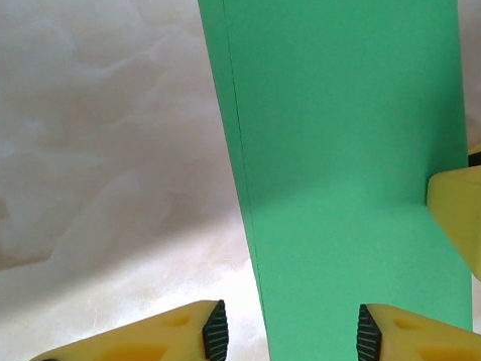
gripper tip distance to the thin bright green paper sheet located at (335,52) - 90 mm
